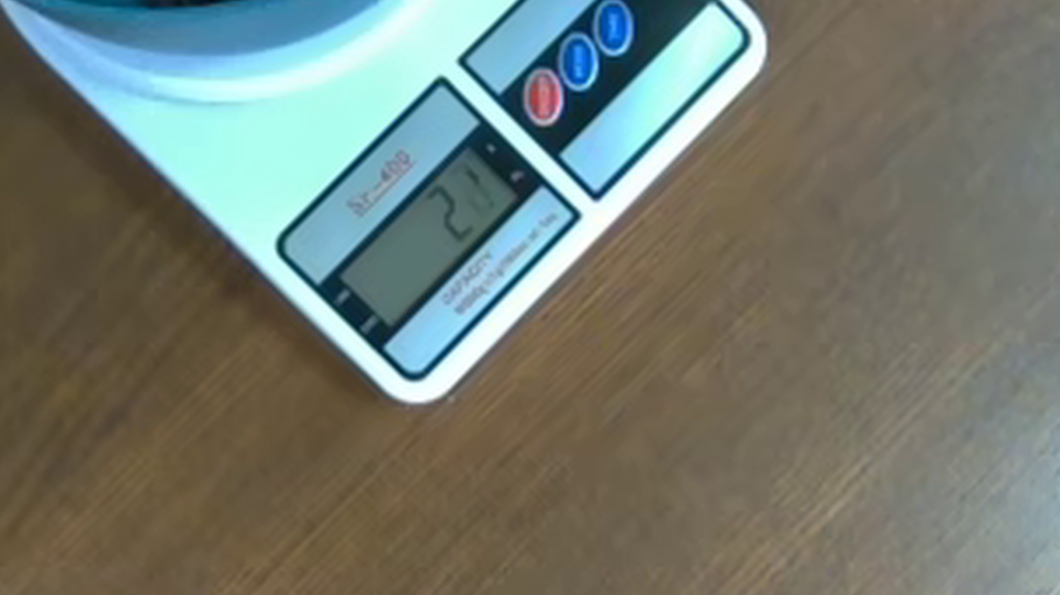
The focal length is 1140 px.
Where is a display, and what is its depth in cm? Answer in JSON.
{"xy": [463, 204], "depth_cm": 31.8}
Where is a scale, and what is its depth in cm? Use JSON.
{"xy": [414, 152], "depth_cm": 31.7}
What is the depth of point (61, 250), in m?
0.33
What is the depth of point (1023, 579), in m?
0.33
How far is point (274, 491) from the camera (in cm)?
32.7
